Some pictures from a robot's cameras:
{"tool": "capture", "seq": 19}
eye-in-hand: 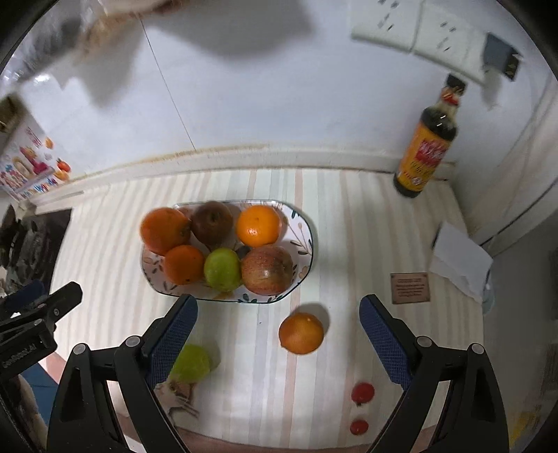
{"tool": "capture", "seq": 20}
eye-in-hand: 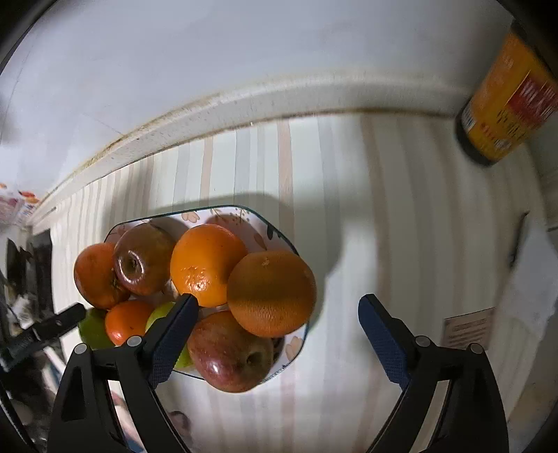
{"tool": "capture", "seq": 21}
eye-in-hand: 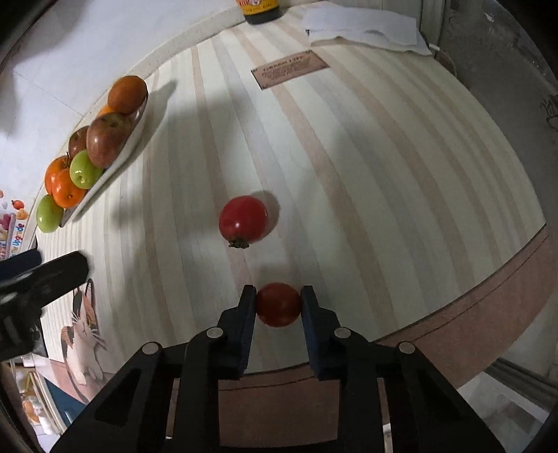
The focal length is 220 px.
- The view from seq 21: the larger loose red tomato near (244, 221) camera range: 11.6 cm.
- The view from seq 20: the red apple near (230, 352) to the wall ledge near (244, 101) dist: 20.3 cm.
